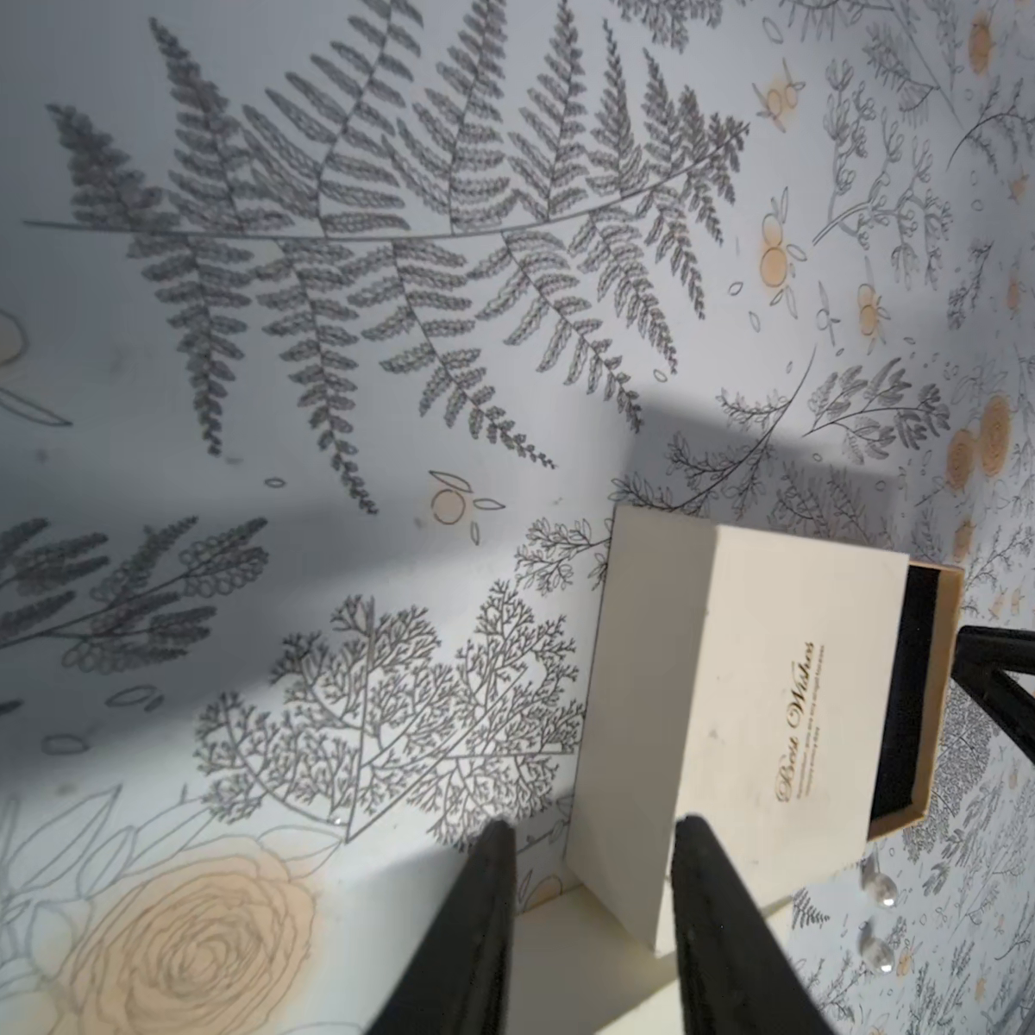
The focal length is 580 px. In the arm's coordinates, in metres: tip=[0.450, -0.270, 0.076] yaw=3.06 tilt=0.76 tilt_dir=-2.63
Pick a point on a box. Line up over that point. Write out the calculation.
Box: pixel (743, 674)
Going straight down, the gripper lands at: (451, 737)
Error right in the image ≈ 0.056 m
Error up in the image ≈ 0.012 m
Image right, in the arm's axes = (cos(yaw), sin(yaw)) = (cos(3.06), sin(3.06)) = (-0.997, 0.082)
Image up, in the arm's axes = (-sin(yaw), cos(yaw)) = (-0.082, -0.997)
Move = error right × image right + error up × image up = 0.056 × (-0.997, 0.082) + 0.012 × (-0.082, -0.997) = (-0.057, -0.007) m
New position = tip + move = (0.450, -0.270) + (-0.057, -0.007) = (0.393, -0.277) m
Length of the move = √((-0.057)² + (-0.007)²) = 0.057 m
Lined up before moving (within 0.02 m)? 0.057 ≥ 0.02, so no
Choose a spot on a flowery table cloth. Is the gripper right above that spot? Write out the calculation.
Flowery table cloth: pixel (254, 310)
Going straight down, the gripper lands at: (451, 737)
Error right in the image ≈ -0.037 m
Error up in the image ≈ 0.083 m
Image right, in the arm's axes = (cos(yaw), sin(yaw)) = (cos(3.06), sin(3.06)) = (-0.997, 0.082)
Image up, in the arm's axes = (-sin(yaw), cos(yaw)) = (-0.082, -0.997)
Move = error right × image right + error up × image up = -0.037 × (-0.997, 0.082) + 0.083 × (-0.082, -0.997) = (0.030, -0.086) m
New position = tip + move = (0.450, -0.270) + (0.030, -0.086) = (0.480, -0.356) m
Length of the move = √(0.030² + (-0.086)²) = 0.091 m
Lined up (within 0.02 m)? 0.091 ≥ 0.02, so no
